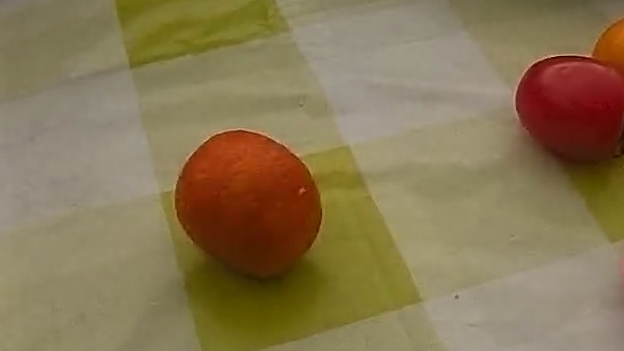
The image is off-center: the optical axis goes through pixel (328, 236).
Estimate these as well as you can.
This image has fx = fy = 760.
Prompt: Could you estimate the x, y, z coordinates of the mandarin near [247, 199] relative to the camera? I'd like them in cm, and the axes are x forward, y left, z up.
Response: (17.0, 1.6, 0.6)

